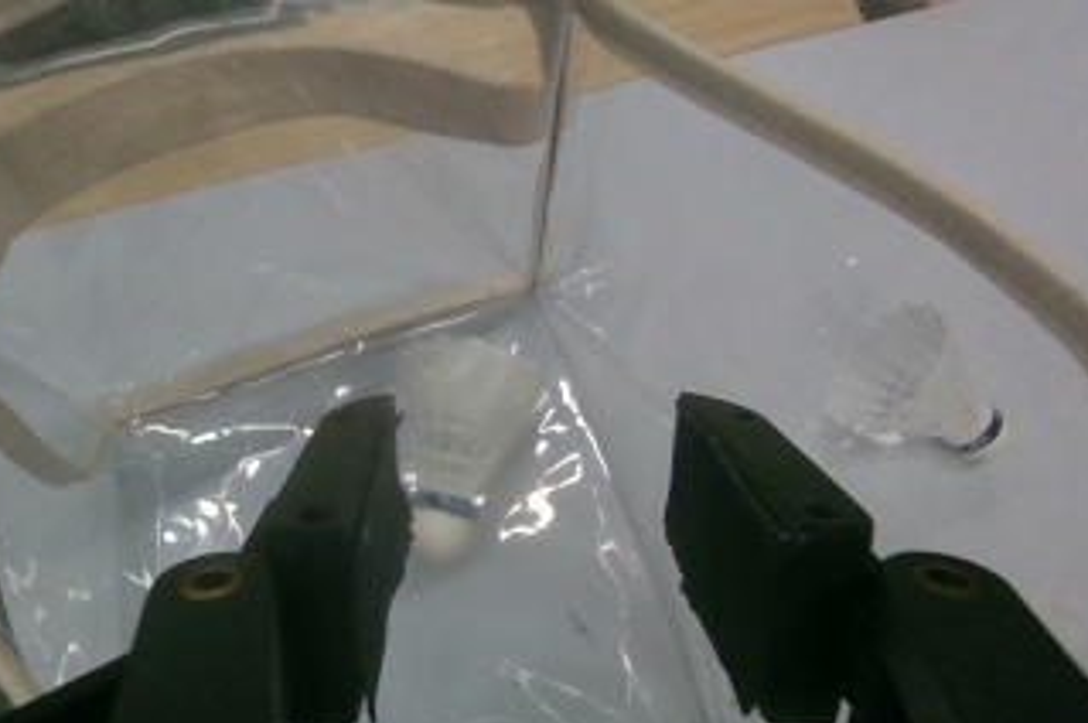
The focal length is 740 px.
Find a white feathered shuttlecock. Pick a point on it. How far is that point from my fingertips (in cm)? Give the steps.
Where the fingertips would meet: pixel (527, 459), depth ≈ 11.4 cm
White feathered shuttlecock: pixel (902, 390), depth ≈ 30.9 cm
Forward = object depth - fingertip depth = 30.9 - 11.4 = 19.5 cm
Right of the fingertips ≈ 17.4 cm
Down from the fingertips ≈ -1.6 cm
Distance = √(forward² + right² + down²) = √(19.5² + 17.4² + (-1.6)²) = 26.2 cm
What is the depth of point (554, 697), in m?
0.304
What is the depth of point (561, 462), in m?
0.331
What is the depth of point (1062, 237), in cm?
39.1
